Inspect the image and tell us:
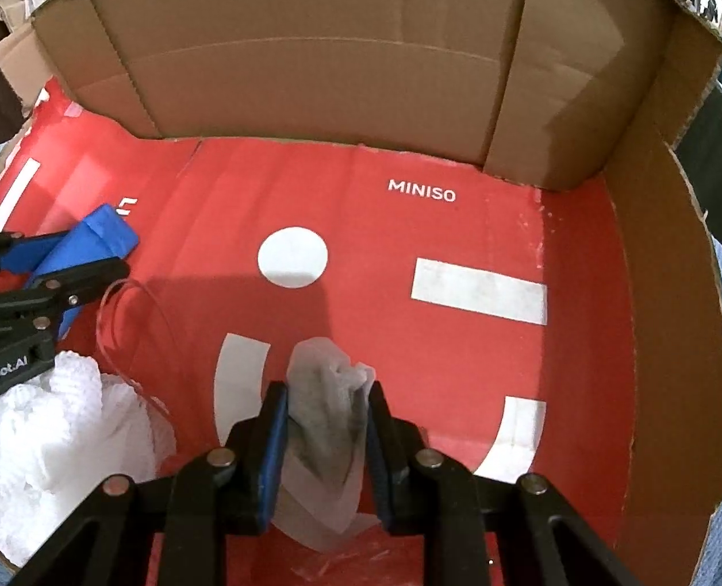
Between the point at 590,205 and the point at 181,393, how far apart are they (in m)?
0.217

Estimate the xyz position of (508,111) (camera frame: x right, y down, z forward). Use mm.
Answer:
(71, -85, 140)

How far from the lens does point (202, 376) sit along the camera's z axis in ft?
0.433

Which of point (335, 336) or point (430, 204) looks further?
point (430, 204)

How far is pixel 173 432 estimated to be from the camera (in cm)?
11.7

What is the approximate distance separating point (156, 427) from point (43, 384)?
0.154ft

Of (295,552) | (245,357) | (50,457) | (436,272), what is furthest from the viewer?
(436,272)

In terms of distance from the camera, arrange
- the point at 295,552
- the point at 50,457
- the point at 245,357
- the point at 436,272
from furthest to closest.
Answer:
the point at 436,272 → the point at 245,357 → the point at 295,552 → the point at 50,457

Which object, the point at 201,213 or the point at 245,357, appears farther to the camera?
the point at 201,213

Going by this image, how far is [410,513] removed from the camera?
0.065 m

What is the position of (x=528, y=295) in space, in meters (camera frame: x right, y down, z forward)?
(0.078, 0.001, 0.151)

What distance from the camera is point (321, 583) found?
0.319ft

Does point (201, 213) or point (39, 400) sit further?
point (201, 213)

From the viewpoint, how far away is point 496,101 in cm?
13.9

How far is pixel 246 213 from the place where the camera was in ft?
0.553

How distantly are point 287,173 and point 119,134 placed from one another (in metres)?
0.141

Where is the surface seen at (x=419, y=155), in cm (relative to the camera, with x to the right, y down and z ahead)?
(3.3, -7.5, 18.1)

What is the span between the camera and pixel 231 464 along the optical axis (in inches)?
2.75

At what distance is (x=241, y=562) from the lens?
99 millimetres

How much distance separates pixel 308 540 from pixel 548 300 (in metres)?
0.144

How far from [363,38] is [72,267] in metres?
0.164

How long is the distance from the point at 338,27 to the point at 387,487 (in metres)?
0.169

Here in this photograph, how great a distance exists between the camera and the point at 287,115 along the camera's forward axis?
0.575 feet
